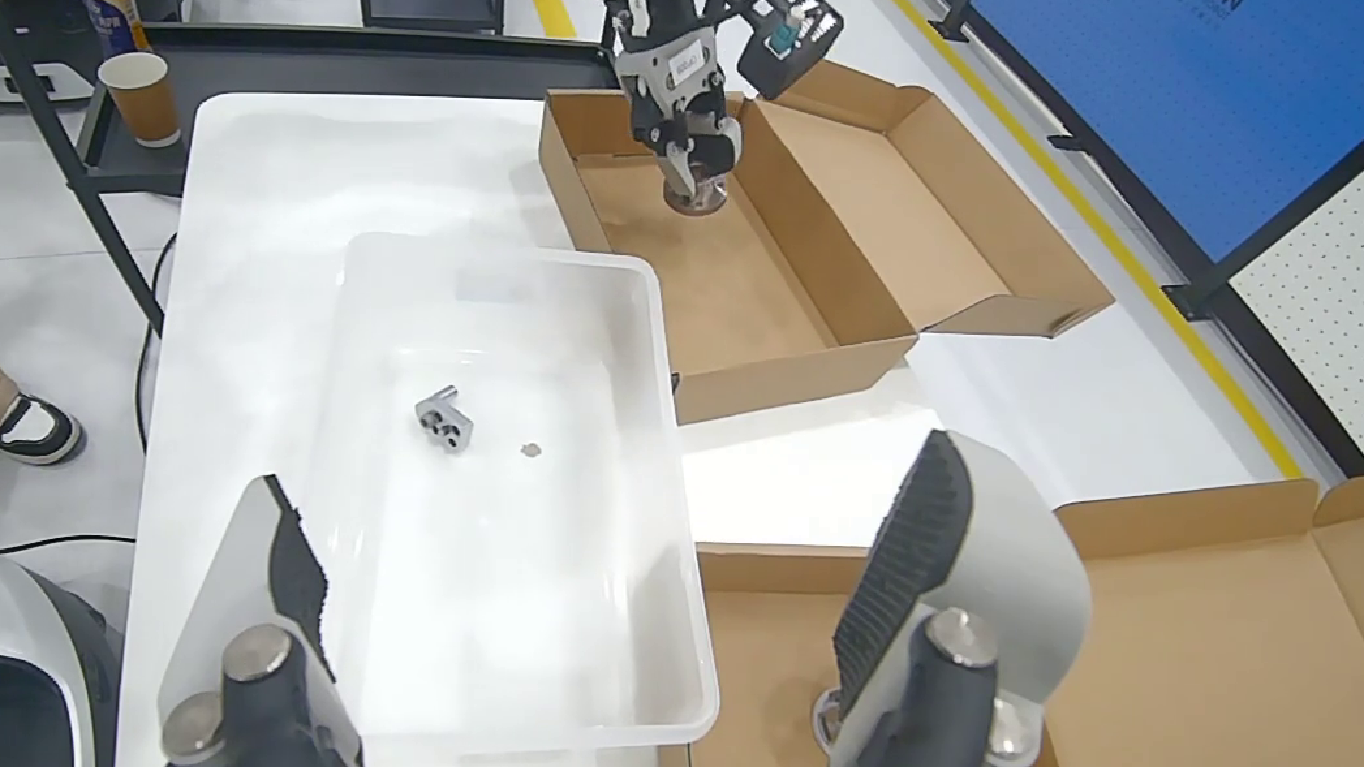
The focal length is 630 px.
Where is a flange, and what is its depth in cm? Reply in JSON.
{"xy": [697, 198], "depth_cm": 53.4}
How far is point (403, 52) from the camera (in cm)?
90.3
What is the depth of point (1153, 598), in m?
0.341
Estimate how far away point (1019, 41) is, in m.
2.082
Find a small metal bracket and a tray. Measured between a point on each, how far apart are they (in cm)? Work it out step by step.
Small metal bracket: at (440, 417), depth ≈ 42.4 cm
Tray: at (642, 298), depth ≈ 40.8 cm
Gap across the image ≈ 15.6 cm
Depth gap = 42.4 − 40.8 = 1.6 cm
Distance = √(gap across the image² + depth gap²) = √(15.6² + 1.6²) = 15.7 cm
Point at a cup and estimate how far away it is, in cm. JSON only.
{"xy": [134, 98], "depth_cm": 75.0}
